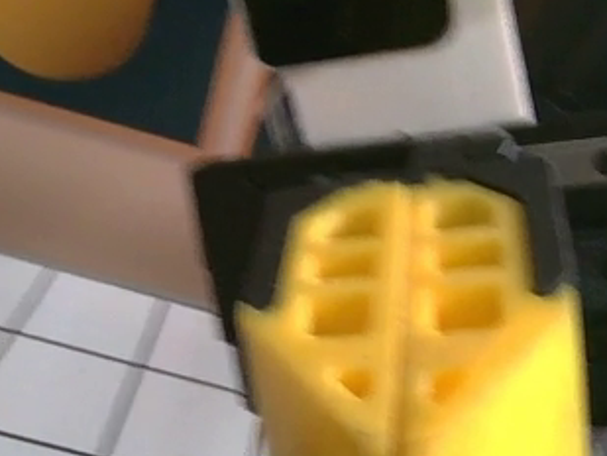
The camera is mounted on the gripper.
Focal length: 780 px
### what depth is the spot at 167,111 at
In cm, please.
70.2 cm.

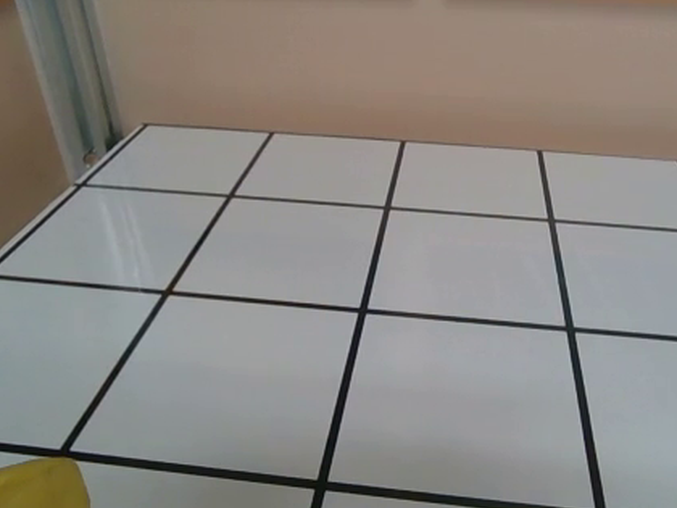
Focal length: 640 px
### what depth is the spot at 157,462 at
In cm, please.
24.2 cm.

